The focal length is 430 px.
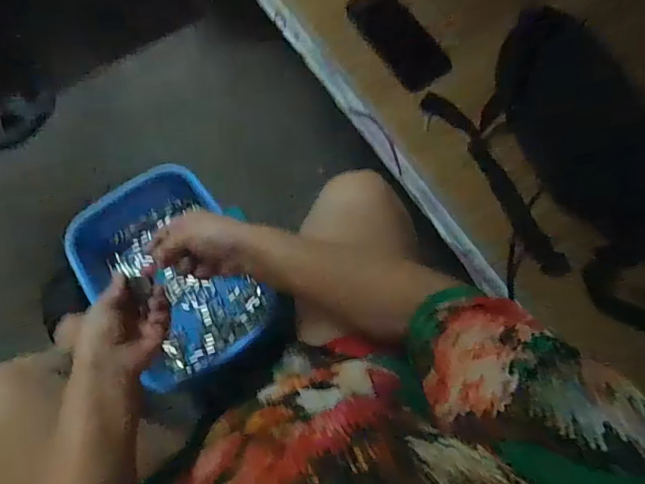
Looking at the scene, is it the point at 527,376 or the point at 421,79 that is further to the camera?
the point at 421,79

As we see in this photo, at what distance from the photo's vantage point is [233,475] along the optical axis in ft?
1.154

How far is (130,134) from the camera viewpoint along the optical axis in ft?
3.797

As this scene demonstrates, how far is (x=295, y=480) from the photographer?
0.277 metres

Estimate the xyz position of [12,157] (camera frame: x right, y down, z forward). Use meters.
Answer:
(-0.790, -0.214, 1.098)

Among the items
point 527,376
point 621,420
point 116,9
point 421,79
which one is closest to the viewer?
point 621,420

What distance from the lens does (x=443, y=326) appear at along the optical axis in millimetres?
371

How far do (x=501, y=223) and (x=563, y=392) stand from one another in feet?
1.140

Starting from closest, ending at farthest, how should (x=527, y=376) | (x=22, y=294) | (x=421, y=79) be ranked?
(x=527, y=376) → (x=421, y=79) → (x=22, y=294)

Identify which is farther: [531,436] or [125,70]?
[125,70]

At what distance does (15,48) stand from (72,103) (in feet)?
0.511

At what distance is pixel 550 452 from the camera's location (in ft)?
0.731

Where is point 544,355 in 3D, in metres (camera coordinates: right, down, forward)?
(0.149, 0.076, 0.288)

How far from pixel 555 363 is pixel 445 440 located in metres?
0.087

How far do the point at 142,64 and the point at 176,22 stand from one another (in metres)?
0.136

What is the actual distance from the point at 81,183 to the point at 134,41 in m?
0.399

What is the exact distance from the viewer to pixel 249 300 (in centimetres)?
63.3

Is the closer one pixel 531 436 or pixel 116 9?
pixel 531 436

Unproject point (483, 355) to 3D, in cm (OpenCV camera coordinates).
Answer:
(11.7, 8.2, 31.1)

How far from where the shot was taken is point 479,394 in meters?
0.284

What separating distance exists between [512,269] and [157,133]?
1019 mm

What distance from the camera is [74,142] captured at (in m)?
1.127

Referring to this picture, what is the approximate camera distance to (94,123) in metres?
1.126
